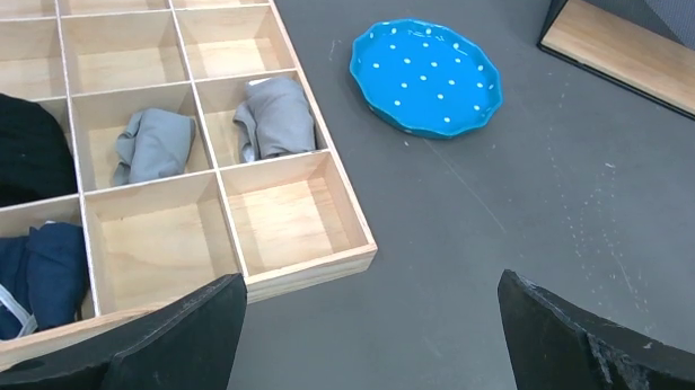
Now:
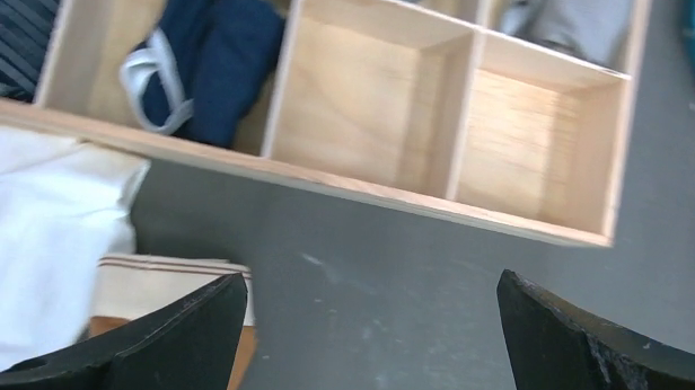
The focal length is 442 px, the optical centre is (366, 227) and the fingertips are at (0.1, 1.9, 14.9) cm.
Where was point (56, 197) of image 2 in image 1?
out of view
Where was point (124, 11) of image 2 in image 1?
out of view
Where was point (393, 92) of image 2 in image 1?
[190, 236]
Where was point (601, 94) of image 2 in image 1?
[327, 166]
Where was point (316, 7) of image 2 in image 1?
[105, 212]
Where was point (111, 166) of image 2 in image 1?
out of view
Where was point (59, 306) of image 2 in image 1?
out of view
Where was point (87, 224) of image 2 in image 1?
out of view
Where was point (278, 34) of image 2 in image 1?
[80, 237]
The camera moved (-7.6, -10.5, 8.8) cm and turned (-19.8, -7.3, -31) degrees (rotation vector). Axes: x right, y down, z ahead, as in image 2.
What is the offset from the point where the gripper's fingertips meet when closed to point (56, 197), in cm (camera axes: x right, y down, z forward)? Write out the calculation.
In image 1: out of view, so can't triangulate
Estimated depth ~ 23.8 cm
Right of the camera ~ -17.0 cm
Down from the camera ~ -1.6 cm
Offset = (right, down, depth) - fingertips = (-17.0, -1.6, 23.8) - (0.1, 1.9, 14.9) = (-17.1, -3.5, 8.9) cm
Would the fingertips close on that exact spot? no
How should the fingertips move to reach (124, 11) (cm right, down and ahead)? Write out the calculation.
In image 1: out of view, so can't triangulate
Estimated depth ~ 25.4 cm
Right of the camera ~ -14.1 cm
Down from the camera ~ -12.6 cm
Offset = (right, down, depth) - fingertips = (-14.1, -12.6, 25.4) - (0.1, 1.9, 14.9) = (-14.2, -14.5, 10.5) cm
Would the fingertips close on that exact spot? no
